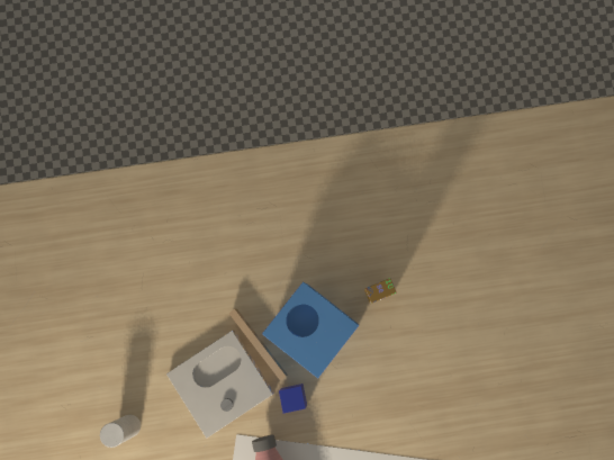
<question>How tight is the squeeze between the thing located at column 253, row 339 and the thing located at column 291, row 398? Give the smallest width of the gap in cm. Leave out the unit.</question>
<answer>1.1</answer>
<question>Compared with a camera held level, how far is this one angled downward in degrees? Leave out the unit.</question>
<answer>81</answer>
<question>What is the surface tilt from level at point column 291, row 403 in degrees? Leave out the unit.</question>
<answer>0</answer>
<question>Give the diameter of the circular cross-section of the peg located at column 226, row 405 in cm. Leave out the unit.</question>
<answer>1.6</answer>
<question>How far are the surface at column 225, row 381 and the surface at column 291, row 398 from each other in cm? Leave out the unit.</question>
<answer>9.3</answer>
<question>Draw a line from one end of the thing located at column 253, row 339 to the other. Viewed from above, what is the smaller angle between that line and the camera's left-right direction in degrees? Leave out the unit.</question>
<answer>52</answer>
